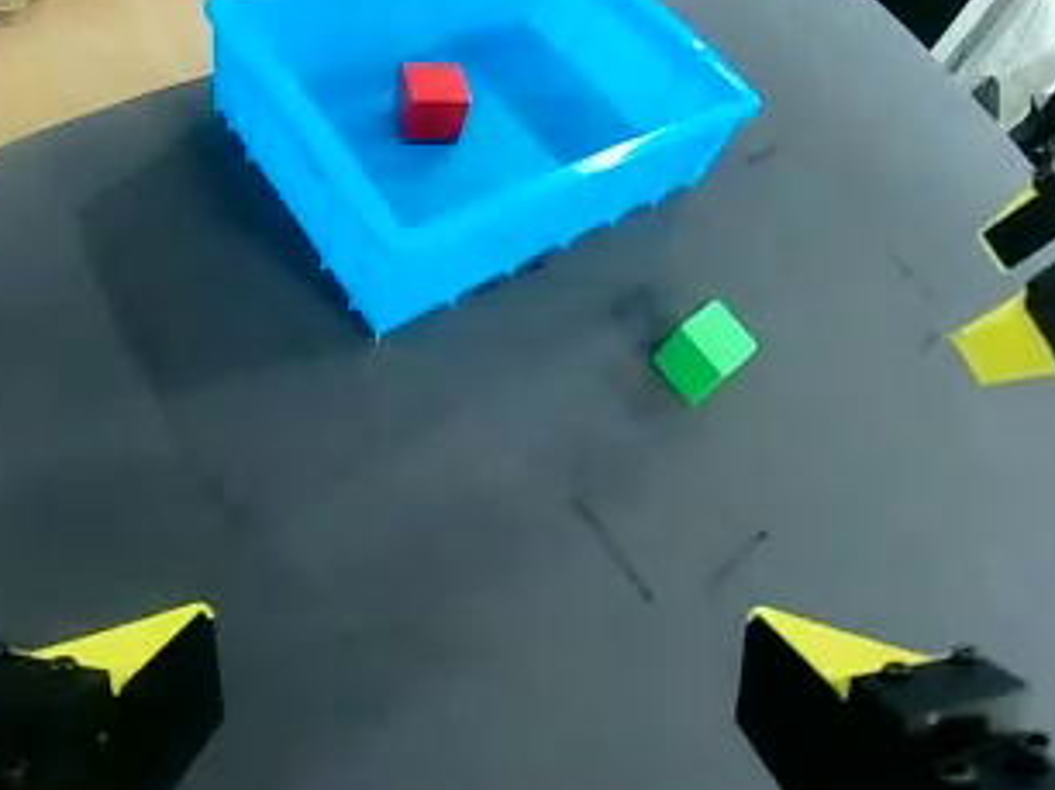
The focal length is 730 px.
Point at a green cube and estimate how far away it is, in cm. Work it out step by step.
Location: (705, 350)
Endpoints: (669, 381), (740, 321)
Size in the image = √((740 − 669)² + (381 − 321)²) = 93 px
Real size ≈ 4.2 cm
Distance = focal length × real size / size in the image = 730 × 4.2 / 93 = 33.0 cm
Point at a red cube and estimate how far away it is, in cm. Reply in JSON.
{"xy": [436, 98], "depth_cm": 33.0}
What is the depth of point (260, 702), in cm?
21.7
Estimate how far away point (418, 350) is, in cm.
30.0
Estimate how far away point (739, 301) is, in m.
0.361
